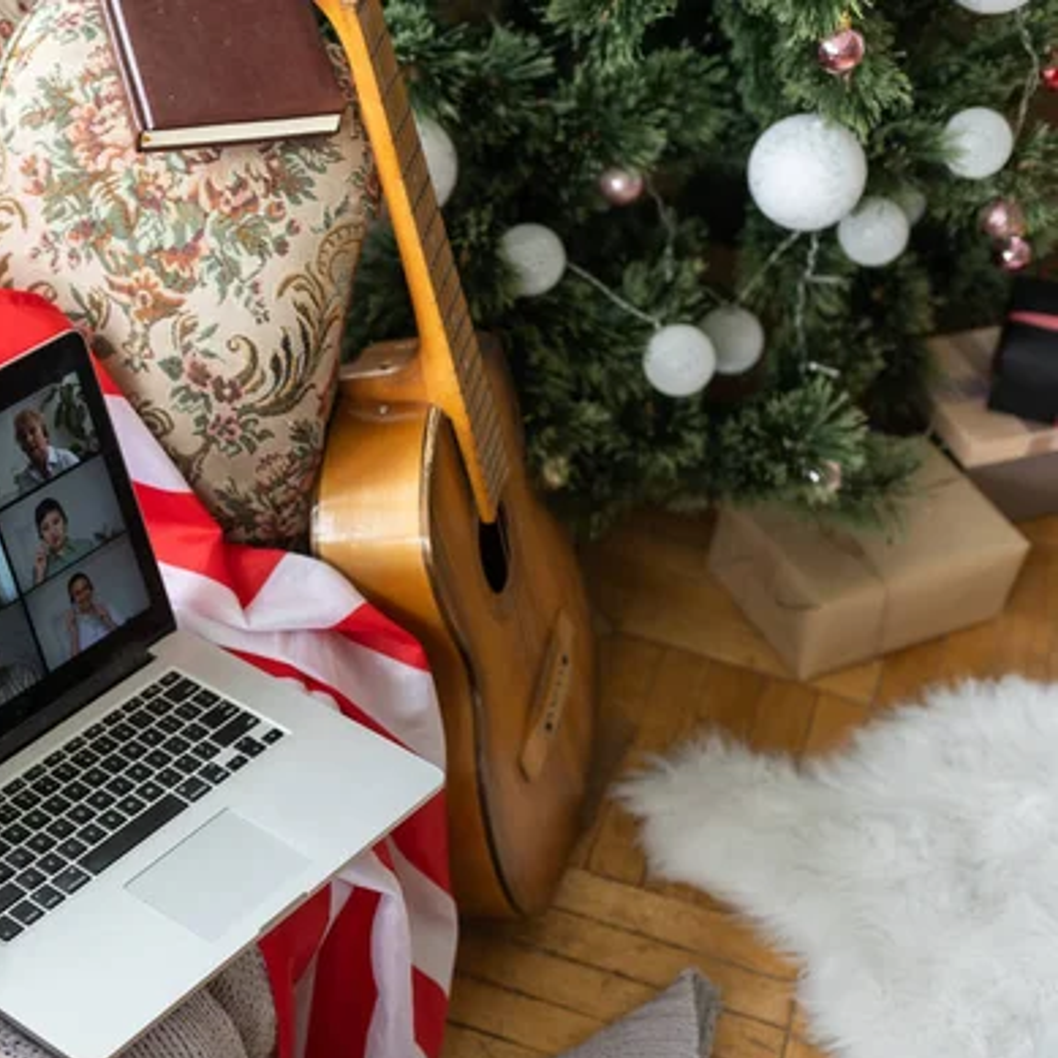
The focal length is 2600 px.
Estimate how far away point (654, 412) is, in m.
2.129
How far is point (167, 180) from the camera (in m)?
1.715
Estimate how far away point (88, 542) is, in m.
1.660
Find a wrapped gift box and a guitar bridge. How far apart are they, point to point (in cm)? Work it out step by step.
Wrapped gift box: pixel (868, 572), depth ≈ 216.8 cm
Guitar bridge: pixel (550, 697), depth ≈ 195.4 cm
Difference across the image ≈ 30.5 cm
Depth difference = 216.8 − 195.4 = 21.4 cm
Distance = √(difference across the image² + depth difference²) = √(30.5² + 21.4²) = 37.3 cm
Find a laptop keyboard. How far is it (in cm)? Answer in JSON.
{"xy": [88, 803], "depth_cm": 161.2}
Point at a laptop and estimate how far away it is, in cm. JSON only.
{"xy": [69, 719], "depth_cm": 166.7}
